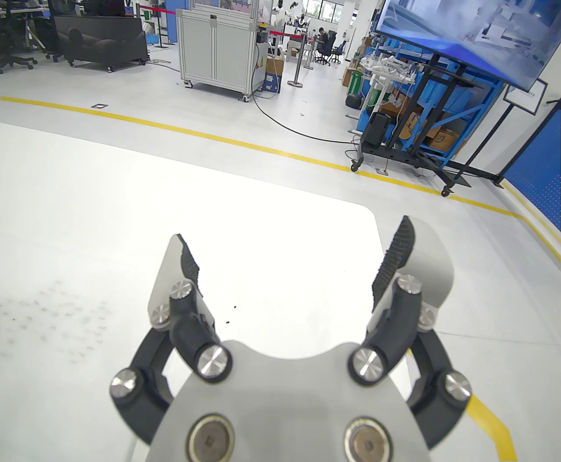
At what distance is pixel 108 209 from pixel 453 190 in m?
2.847

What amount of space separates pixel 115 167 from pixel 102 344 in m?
0.332

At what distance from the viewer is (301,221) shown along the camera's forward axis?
38.3cm

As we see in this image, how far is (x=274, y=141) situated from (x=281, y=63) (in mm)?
2175

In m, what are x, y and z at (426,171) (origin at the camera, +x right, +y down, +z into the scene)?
(1.676, -0.577, 2.352)

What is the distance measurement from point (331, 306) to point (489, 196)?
3103 millimetres

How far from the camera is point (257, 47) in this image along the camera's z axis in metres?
2.593

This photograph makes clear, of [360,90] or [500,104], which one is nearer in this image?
[500,104]

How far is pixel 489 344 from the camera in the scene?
1.033 meters

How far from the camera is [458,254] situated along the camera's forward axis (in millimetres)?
1483

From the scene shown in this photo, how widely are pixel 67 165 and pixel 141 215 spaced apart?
0.222 m

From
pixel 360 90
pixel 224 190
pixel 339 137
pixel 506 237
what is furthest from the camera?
pixel 360 90

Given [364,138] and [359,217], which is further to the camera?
[364,138]

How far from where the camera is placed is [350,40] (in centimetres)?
563.5

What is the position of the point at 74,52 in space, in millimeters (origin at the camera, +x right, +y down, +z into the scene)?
(-3073, -2507, 2677)

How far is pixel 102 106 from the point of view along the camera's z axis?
81.56 inches

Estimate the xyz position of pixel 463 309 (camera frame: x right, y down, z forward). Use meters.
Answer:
(1.075, 0.520, 1.163)

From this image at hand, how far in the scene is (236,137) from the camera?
206.4 cm

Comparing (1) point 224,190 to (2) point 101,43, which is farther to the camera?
(2) point 101,43

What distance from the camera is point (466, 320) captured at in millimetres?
1118

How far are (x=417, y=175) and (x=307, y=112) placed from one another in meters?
1.692

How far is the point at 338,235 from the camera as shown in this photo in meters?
0.375

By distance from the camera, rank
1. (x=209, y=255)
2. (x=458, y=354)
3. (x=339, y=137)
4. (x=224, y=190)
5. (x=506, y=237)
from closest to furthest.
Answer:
(x=209, y=255)
(x=224, y=190)
(x=458, y=354)
(x=506, y=237)
(x=339, y=137)
